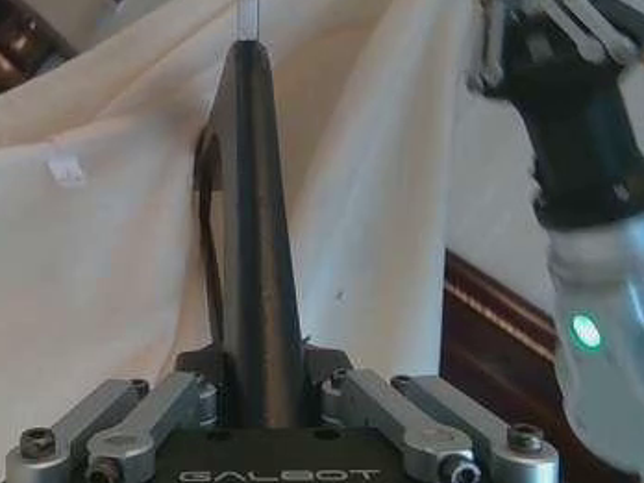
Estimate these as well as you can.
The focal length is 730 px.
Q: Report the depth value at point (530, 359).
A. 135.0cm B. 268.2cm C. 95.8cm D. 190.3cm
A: D
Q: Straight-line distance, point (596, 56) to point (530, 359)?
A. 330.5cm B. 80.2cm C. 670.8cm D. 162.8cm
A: D
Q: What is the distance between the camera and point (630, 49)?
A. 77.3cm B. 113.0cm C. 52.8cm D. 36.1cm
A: D
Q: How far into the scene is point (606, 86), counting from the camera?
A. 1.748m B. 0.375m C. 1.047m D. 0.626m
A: B
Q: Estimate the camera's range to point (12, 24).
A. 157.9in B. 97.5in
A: B
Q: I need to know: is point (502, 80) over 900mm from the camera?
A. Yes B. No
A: B
